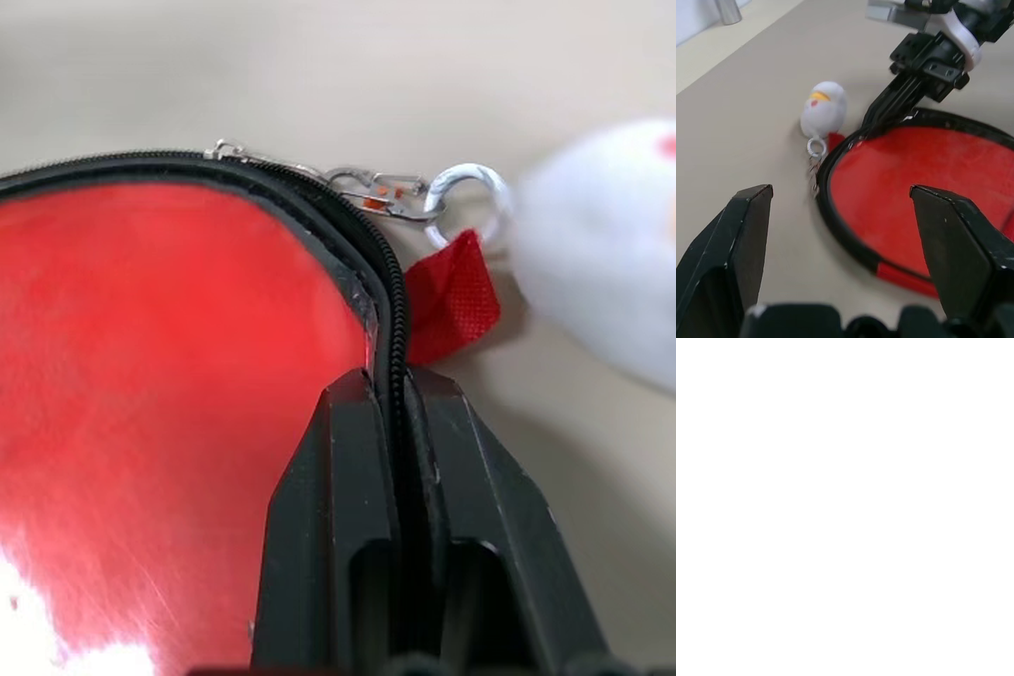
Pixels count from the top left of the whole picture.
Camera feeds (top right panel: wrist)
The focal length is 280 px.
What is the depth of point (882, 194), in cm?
23.5
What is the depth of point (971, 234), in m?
0.067
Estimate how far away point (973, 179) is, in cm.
23.9
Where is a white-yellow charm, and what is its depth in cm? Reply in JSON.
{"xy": [823, 108], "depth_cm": 28.7}
